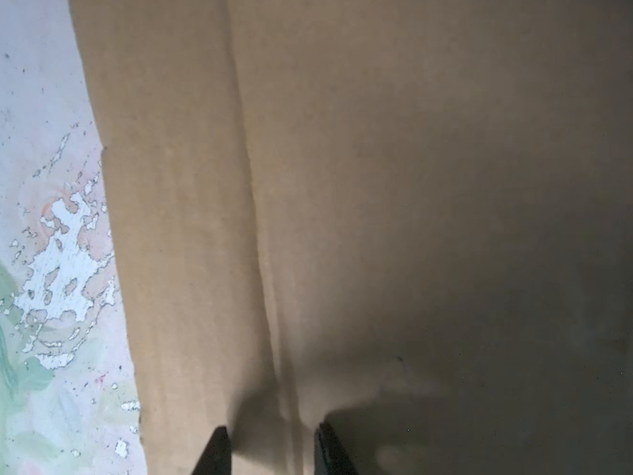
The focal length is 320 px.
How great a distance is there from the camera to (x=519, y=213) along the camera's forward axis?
3.54 inches

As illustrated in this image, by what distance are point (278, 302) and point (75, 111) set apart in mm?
143

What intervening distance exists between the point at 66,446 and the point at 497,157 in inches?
10.66

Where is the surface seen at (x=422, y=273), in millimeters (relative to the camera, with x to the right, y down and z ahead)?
(28, 10, 93)

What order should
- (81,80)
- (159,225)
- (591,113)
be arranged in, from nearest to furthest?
(591,113) → (159,225) → (81,80)

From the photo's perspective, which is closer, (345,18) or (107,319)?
(345,18)

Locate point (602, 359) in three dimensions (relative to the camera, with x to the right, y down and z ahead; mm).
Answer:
(70, 29, 90)

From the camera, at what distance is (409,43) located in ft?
0.299

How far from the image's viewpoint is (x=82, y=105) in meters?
0.147

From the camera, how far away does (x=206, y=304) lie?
112 mm

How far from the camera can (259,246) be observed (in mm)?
101

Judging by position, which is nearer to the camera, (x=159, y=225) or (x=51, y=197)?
(x=159, y=225)

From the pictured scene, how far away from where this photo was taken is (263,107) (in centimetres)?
9.9

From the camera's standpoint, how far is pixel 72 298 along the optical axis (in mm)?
165

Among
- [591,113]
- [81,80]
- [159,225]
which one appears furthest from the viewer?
[81,80]

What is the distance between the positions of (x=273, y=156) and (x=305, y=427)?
0.082 metres

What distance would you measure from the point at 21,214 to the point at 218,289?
0.504ft

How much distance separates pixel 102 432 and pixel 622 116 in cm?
25.7

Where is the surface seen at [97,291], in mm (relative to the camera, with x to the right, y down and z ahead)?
(-121, 28, 160)

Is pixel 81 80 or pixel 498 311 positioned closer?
pixel 498 311

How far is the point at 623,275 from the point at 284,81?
97 millimetres

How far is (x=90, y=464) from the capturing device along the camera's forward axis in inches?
7.03

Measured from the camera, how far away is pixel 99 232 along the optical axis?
0.155 metres
